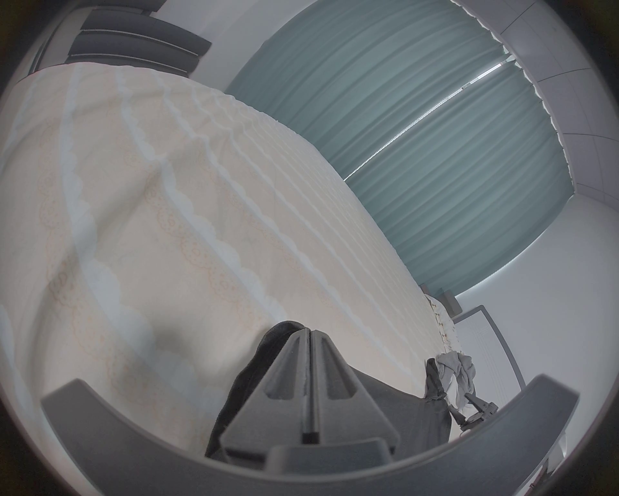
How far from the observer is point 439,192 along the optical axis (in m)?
1.126

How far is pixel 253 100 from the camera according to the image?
128.8cm

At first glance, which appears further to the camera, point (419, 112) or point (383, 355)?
point (419, 112)

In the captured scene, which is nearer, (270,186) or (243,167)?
(243,167)

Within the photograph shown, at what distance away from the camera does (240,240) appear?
0.141 metres

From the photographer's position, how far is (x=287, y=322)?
0.121 meters

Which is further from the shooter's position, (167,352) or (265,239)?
(265,239)

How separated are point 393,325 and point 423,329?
1.196 ft

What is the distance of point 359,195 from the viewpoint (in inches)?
53.26

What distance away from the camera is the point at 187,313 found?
7.9 cm

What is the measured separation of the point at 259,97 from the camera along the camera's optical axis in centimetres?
125.5

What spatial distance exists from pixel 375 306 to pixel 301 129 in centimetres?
152.4

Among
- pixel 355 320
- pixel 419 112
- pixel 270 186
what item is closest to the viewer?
pixel 355 320

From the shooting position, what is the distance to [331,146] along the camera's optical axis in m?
1.263

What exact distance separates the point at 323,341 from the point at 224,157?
0.230 meters

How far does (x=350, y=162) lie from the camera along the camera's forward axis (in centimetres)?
127.2

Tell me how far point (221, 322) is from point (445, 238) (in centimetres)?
173.5

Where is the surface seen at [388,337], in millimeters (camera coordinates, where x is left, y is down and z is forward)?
(-138, 155, 253)

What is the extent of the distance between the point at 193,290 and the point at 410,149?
1.550 meters

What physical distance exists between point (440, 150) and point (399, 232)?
0.775 metres

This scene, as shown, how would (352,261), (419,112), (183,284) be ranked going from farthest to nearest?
(419,112)
(352,261)
(183,284)

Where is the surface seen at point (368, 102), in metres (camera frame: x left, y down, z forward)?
(-0.478, -1.165, 1.031)

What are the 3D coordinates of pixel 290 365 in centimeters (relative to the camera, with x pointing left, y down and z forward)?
(0.7, 4.9, 6.2)
